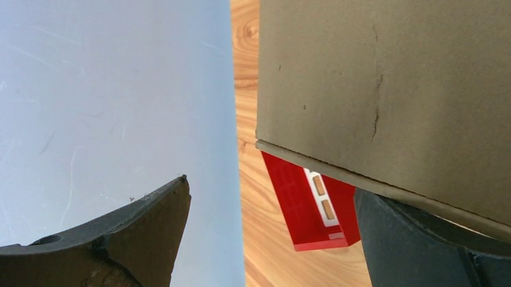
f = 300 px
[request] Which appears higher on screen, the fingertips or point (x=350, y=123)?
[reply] point (x=350, y=123)
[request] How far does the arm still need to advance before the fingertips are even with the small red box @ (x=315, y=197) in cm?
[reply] 5.3 centimetres
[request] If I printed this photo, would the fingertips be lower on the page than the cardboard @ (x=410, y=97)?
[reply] yes
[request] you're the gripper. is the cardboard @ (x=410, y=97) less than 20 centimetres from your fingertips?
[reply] yes
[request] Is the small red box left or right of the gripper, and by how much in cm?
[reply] 3.7 centimetres to the right
